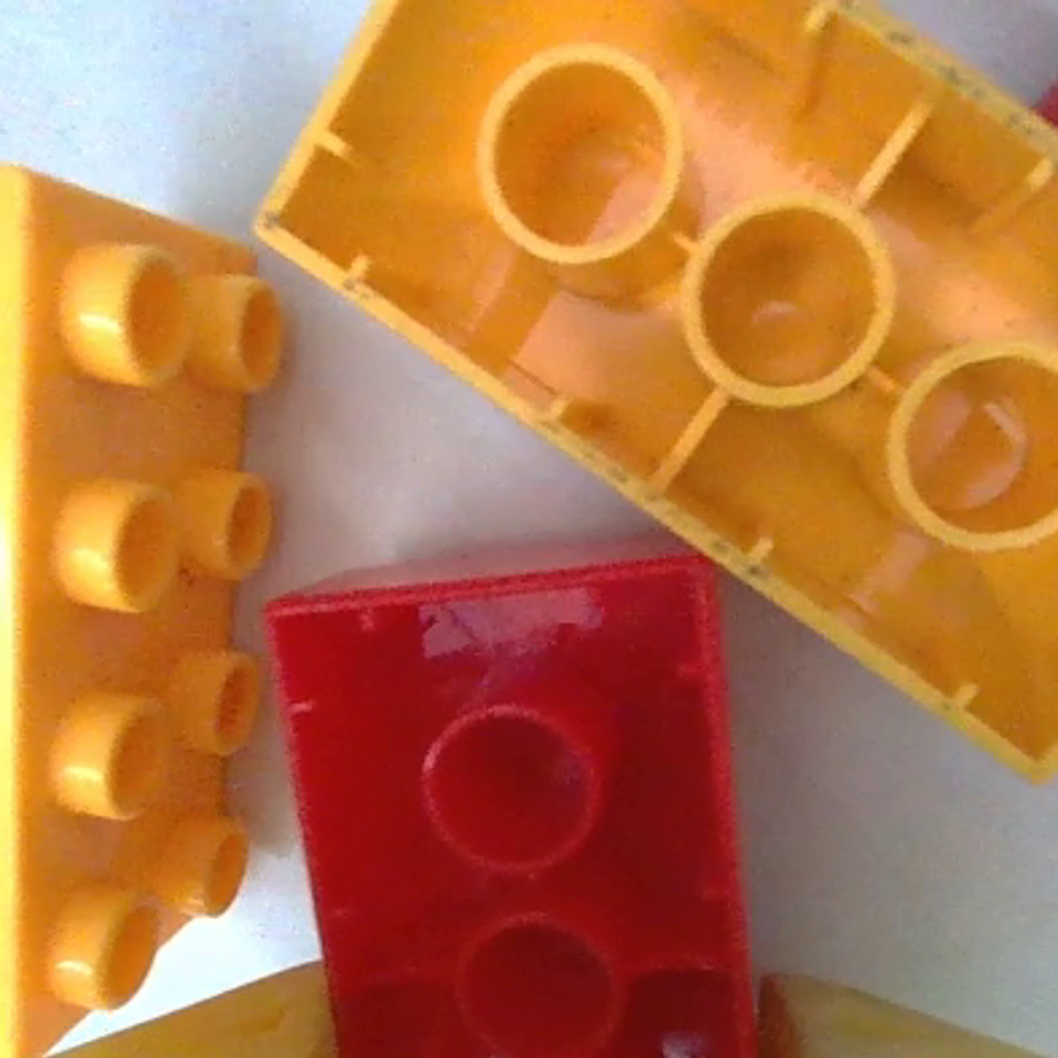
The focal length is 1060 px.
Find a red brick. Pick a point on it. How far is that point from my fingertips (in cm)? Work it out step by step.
Where the fingertips would meet: at (568, 1022), depth ≈ 9.4 cm
Red brick: at (522, 917), depth ≈ 7.5 cm
Forward = object depth − fingertip depth = 7.5 − 9.4 = -1.9 cm
Right of the fingertips ≈ -0.4 cm
Down from the fingertips ≈ -1.4 cm
Straight-line distance = √(forward² + right² + down²) = √((-1.9)² + (-0.4)² + (-1.4)²) = 2.4 cm
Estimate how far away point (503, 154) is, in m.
0.07
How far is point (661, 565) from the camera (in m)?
0.07
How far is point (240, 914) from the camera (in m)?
0.11
